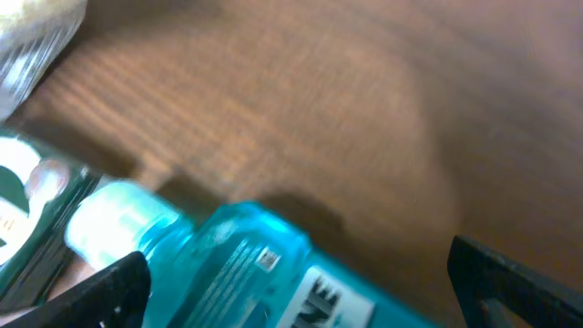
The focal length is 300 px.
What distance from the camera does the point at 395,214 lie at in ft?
0.439

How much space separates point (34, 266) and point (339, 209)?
127 millimetres

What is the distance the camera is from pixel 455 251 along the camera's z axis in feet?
0.283

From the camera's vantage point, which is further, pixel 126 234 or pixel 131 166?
pixel 131 166

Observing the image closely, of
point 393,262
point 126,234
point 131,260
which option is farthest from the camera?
point 393,262

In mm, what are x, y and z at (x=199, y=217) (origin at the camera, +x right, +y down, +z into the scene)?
(-41, 25, 136)

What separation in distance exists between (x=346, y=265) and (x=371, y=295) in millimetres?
31

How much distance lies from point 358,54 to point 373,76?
0.050 ft

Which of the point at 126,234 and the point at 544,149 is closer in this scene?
the point at 126,234

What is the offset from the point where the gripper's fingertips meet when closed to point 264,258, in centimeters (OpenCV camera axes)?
(-0.8, -0.3, 0.2)

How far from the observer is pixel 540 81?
0.490 feet

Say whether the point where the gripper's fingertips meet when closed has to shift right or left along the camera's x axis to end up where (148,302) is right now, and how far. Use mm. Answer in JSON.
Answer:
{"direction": "left", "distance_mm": 43}

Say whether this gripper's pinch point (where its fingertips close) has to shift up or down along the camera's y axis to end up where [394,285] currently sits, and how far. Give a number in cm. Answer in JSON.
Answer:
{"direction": "down", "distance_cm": 1.8}

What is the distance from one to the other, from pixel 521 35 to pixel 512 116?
0.049 m

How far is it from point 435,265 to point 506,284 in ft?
0.211

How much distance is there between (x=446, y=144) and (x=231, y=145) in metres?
0.104

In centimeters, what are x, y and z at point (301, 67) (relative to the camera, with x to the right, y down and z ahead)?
(0.6, -5.0, 15.5)

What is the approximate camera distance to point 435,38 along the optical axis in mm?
158

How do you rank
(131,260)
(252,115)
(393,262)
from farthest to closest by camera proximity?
1. (252,115)
2. (393,262)
3. (131,260)

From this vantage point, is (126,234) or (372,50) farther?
(372,50)

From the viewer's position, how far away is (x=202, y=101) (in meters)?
0.151

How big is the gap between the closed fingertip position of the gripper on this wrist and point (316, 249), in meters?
0.038

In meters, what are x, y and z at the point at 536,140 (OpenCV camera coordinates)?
(0.120, -0.011, 0.141)

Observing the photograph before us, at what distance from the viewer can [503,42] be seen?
0.156m

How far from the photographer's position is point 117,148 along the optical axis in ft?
0.478

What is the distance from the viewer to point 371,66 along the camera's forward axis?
15.4 centimetres

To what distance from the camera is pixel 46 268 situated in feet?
0.399
